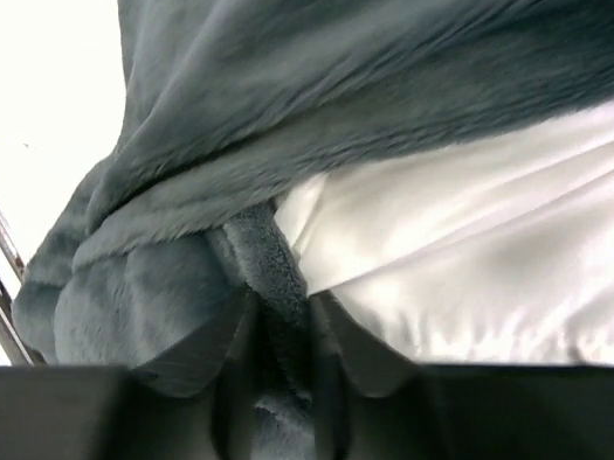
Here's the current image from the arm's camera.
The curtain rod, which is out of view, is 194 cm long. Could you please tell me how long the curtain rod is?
The curtain rod is 194 cm long.
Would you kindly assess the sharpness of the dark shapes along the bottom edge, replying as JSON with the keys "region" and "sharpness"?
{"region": "bottom edge", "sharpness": "blurry"}
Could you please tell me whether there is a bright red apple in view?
No, there is no bright red apple in view.
what is distance of the point at (x=570, y=85) to the camera
The point at (x=570, y=85) is at a depth of 10.6cm.
Looking at this photo, is the point at (x=439, y=241) farther from the camera than the point at (x=543, y=406)? Answer yes or no.
Yes
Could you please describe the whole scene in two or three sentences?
A soft, dark grey fabric with a fuzzy texture lies in folds across the top and left of the view. Beside it on the right is a smooth, wrinkled white material, and a pale area shows at the upper left. Dark, blurry shapes that look like part of a gripper run along the bottom edge.
